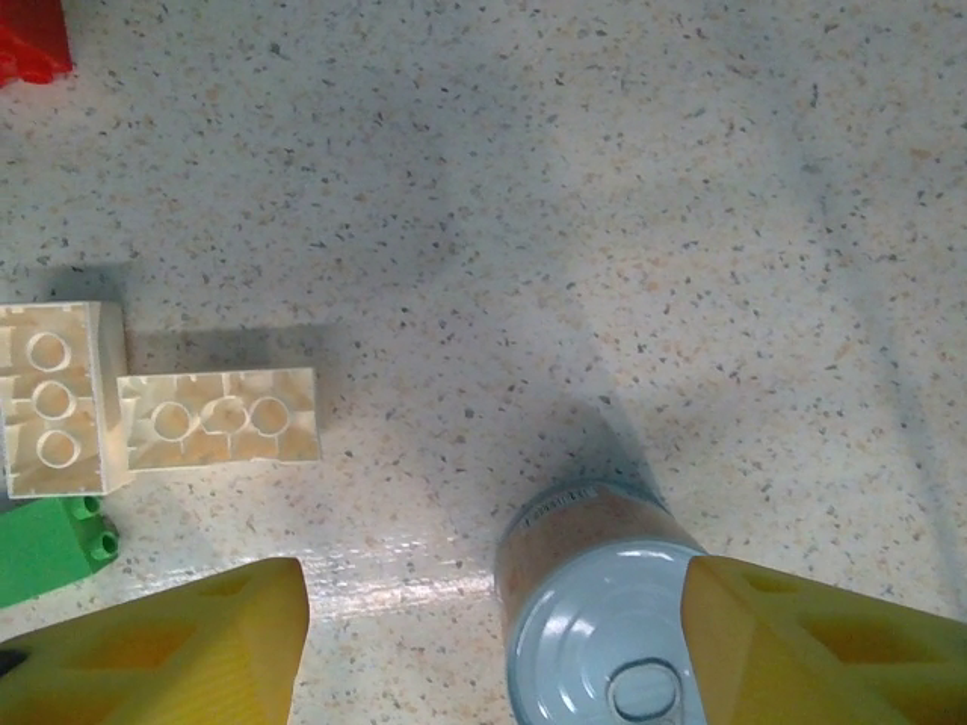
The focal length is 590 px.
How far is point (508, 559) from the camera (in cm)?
20.0
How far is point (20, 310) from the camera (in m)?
0.187
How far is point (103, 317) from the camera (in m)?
0.195
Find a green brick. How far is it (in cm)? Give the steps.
Position in the image: (55, 539)
Opposite edges: (33, 500), (64, 585)
Size in the image = sqrt((64 - 33)^2 + (585 - 500)^2) = 90 px
Actual size ≈ 3.2 cm
Distance = focal length * actual size / size in the image = 590 * 3.2 / 90 = 21.0 cm
